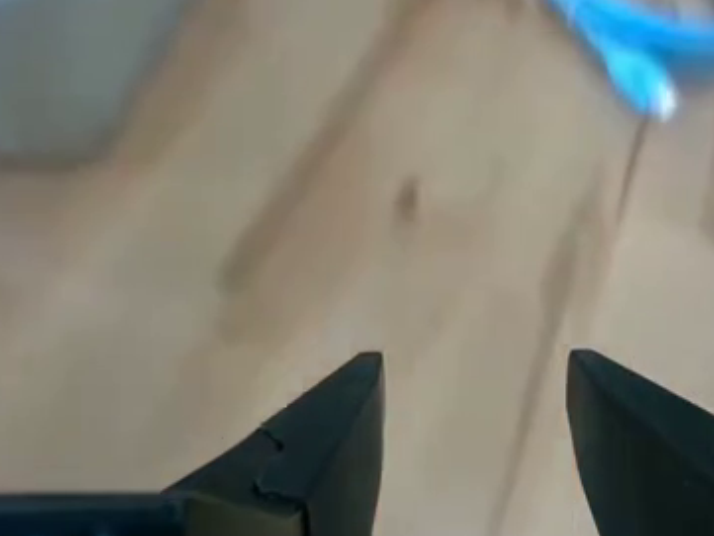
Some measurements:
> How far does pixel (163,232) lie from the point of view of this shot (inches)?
10 in
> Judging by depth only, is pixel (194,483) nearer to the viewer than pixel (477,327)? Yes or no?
yes
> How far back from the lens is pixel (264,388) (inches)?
9 in
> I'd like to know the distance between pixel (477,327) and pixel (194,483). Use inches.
7 in
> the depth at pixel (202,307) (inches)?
9 in
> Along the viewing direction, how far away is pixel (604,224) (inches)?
11 in
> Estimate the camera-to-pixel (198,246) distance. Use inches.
10 in
